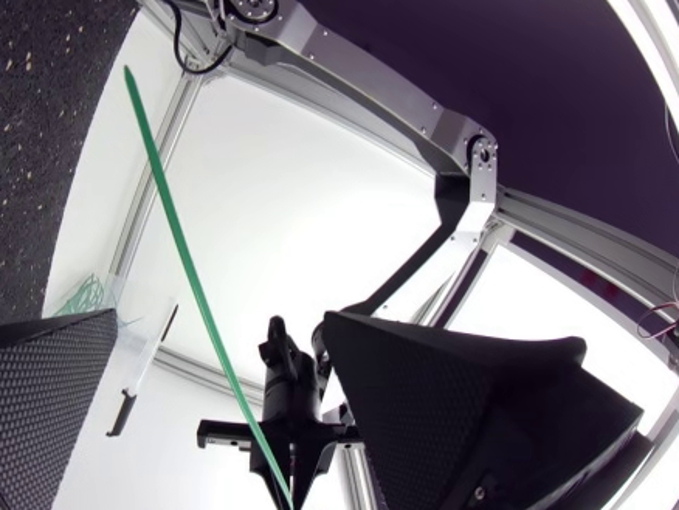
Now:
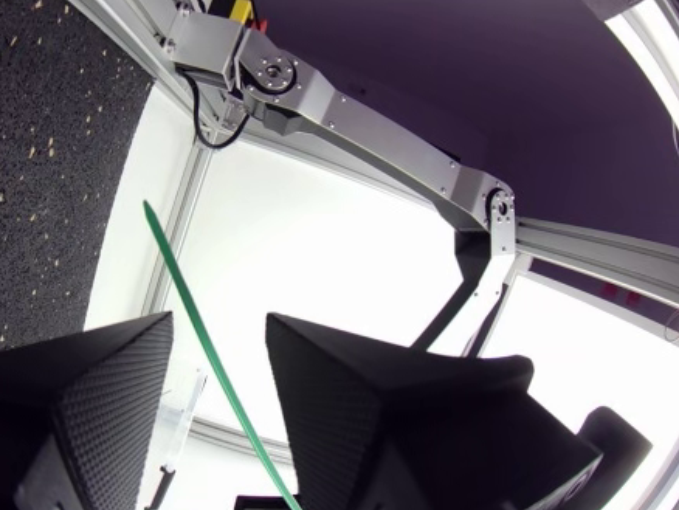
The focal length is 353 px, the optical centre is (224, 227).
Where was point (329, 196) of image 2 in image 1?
[314, 138]
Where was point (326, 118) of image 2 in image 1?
[306, 49]
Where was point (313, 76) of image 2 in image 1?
[295, 9]
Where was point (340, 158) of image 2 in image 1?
[329, 101]
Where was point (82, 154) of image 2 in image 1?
[60, 71]
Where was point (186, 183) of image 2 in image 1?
[172, 113]
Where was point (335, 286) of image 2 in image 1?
[313, 228]
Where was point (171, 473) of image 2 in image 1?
[132, 397]
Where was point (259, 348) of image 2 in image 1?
[233, 283]
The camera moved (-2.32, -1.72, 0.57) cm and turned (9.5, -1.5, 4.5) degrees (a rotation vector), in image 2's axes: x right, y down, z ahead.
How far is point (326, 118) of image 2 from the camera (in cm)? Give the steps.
In image 1: (306, 49)
Lens distortion: too large to triangulate
Depth by eye ≈ 30.6 cm
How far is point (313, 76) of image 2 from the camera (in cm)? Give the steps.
In image 1: (295, 9)
Lens distortion: too large to triangulate
Depth by eye ≈ 29.5 cm
